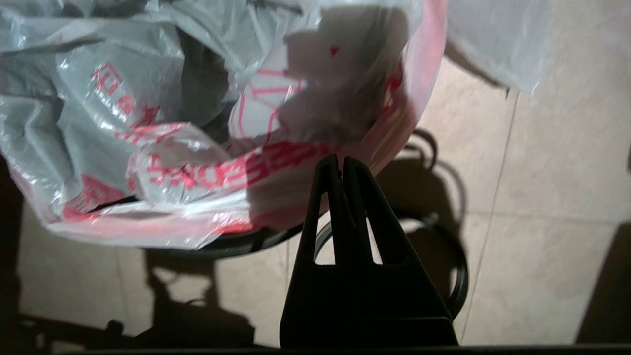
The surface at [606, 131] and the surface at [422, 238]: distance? about 28.2cm
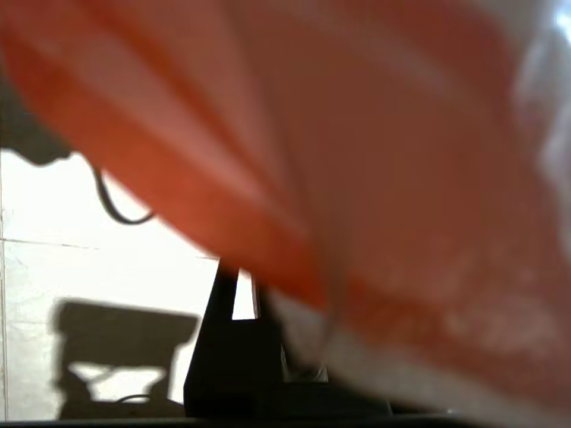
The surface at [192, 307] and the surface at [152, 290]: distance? about 5.1cm
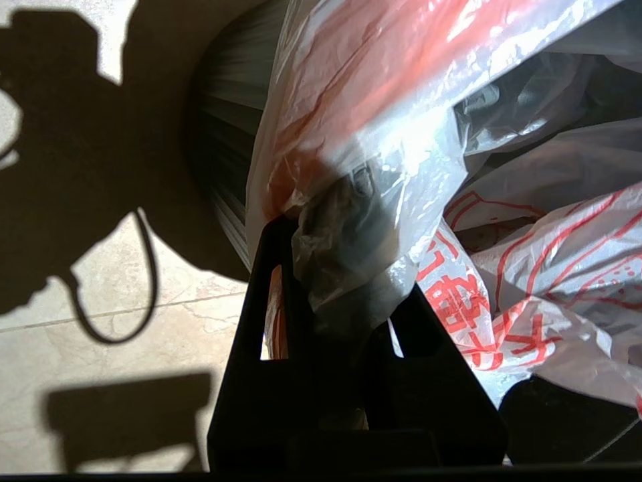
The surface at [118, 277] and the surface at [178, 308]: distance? about 6.2cm
